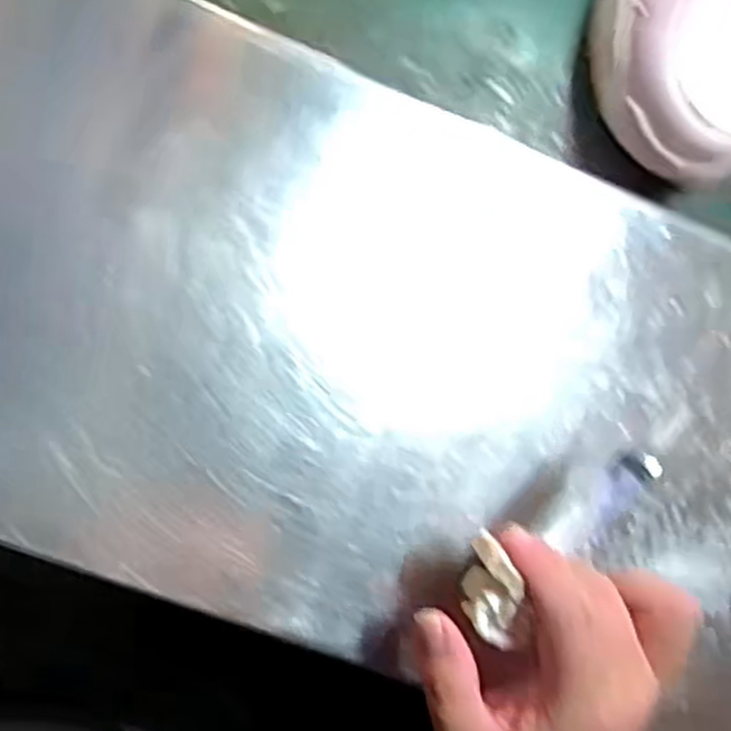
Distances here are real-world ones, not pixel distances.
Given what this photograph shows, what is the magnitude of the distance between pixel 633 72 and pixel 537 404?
150mm

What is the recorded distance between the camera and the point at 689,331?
39.0cm

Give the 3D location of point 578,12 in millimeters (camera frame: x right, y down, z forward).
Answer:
(93, -158, 418)

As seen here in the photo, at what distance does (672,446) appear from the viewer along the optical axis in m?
0.389

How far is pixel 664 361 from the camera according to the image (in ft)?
1.280

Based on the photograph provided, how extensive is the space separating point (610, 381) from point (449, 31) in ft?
0.582

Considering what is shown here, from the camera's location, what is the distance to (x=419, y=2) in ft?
1.307

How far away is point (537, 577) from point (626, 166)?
217 millimetres

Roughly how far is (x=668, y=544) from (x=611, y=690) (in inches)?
4.11

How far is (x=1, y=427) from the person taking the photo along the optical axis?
1.424ft

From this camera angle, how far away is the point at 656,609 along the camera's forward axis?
0.321 metres

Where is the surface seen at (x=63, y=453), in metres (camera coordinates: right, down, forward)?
(-0.178, 0.052, 0.442)

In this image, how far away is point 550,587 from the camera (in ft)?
0.987

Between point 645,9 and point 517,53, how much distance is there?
0.053 m

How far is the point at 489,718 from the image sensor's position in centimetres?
30.5

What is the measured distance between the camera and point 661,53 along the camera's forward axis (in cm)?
38.6

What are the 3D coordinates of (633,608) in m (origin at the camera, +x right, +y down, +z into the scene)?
(0.103, 0.098, 0.322)

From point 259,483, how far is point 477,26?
24.6 cm
